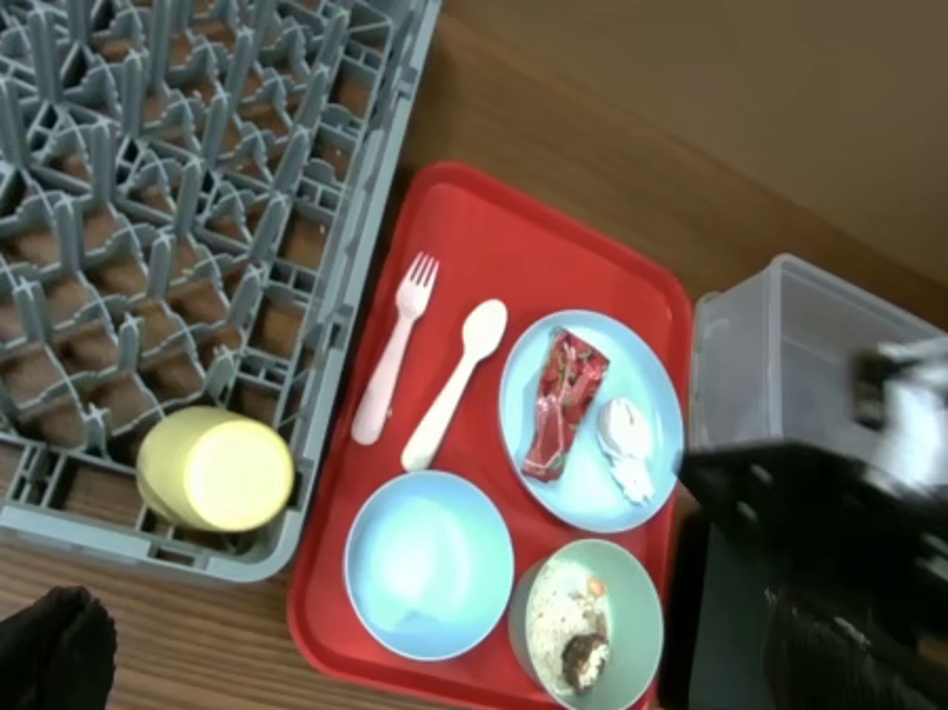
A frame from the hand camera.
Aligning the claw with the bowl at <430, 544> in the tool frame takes 6 mm to the left and 246 mm down.
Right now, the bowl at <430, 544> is 399 mm from the gripper tips.
